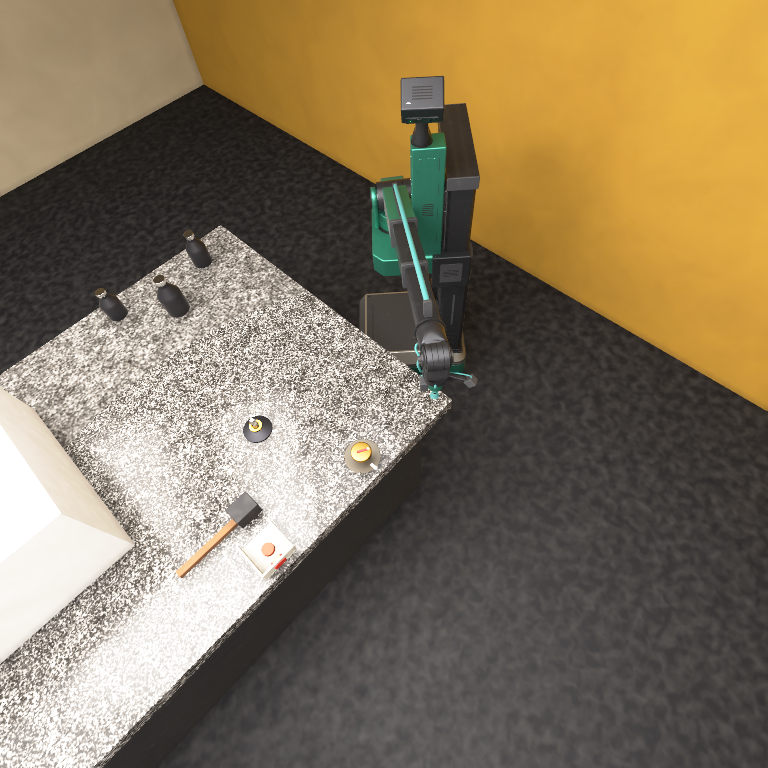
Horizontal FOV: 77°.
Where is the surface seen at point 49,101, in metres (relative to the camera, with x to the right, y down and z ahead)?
(-2.506, -2.116, 3.631)

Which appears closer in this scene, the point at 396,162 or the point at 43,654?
the point at 43,654

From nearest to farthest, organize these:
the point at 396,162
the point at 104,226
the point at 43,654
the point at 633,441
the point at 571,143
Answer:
the point at 43,654
the point at 571,143
the point at 633,441
the point at 396,162
the point at 104,226

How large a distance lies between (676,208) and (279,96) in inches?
116.16

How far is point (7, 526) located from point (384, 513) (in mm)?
1399

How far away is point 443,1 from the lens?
2.239 m

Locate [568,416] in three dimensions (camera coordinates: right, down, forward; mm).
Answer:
(963, 170, 2530)

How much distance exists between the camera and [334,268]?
315.7cm

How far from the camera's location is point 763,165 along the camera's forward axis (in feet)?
5.852

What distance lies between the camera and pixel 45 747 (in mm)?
1246

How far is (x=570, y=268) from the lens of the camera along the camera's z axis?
2.770m

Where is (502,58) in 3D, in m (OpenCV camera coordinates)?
(0.543, -1.491, 2.221)

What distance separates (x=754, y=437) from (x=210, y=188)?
3.799m

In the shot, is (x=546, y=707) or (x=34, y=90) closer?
(x=546, y=707)

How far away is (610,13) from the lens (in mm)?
1806

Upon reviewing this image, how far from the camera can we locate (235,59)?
376.1cm

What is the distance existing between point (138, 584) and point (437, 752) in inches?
51.77

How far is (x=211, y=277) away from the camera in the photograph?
2.037 m

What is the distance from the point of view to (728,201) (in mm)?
1949

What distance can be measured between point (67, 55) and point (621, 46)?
3.813 m

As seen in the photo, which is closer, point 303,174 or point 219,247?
point 219,247

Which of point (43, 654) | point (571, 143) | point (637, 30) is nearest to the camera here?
point (43, 654)

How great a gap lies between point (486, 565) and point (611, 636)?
1.850 ft
